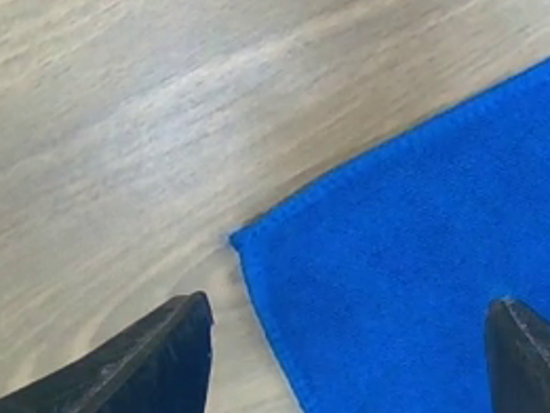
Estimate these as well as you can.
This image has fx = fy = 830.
Looking at this photo, is the surface at (66,374) or the surface at (340,150) farther from where the picture was taken? The surface at (340,150) is deeper.
Depth to the surface at (479,169), please. It's about 24.4 cm away.
Along the viewing direction, how far away is the surface at (464,72)? Looks like 24.0 cm.
What distance is the surface at (315,323) from the camera at? The camera is 25.6 cm from the surface at (315,323).
Distance, the surface at (315,323) to the surface at (66,374)? They're about 15.3 cm apart.
Work out how far the surface at (369,308) is from the camera's viewpoint. The depth is 25.4 cm.
From where this photo was taken, how far away is the surface at (317,302)? It's roughly 25.5 cm from the lens.
